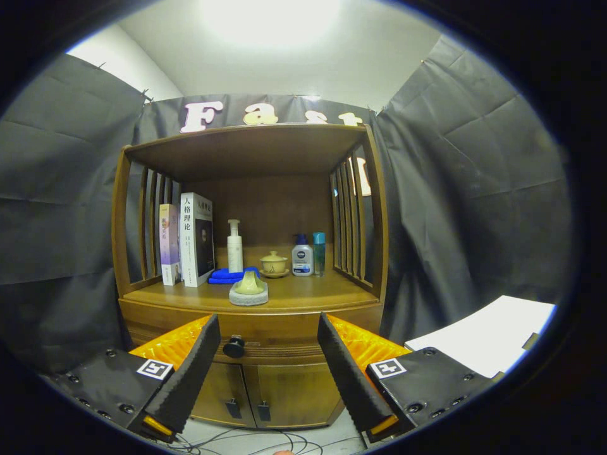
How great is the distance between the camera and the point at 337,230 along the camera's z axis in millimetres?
673

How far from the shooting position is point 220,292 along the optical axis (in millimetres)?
416

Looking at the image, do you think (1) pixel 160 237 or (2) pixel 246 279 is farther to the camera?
(1) pixel 160 237

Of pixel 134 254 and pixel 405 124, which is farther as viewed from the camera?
pixel 405 124

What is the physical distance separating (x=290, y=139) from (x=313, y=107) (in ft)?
5.670

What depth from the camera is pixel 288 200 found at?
27.90 inches

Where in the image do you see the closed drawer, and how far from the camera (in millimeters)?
(267, 351), 306 millimeters

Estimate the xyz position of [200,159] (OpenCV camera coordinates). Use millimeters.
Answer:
(-262, -210, 470)

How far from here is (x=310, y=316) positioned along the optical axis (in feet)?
1.048

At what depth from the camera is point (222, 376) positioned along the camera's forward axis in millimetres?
293

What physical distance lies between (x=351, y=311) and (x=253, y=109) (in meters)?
1.856

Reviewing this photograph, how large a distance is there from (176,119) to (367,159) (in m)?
1.498

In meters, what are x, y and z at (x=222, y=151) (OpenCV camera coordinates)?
(-0.188, -0.215, 0.443)

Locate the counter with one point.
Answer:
(305, 291)

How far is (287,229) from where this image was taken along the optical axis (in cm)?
70.1

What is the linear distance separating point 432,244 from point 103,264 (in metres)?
1.560

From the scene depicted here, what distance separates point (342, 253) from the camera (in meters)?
0.598

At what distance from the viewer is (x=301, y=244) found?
1.995ft

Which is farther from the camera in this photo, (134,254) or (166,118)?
(166,118)
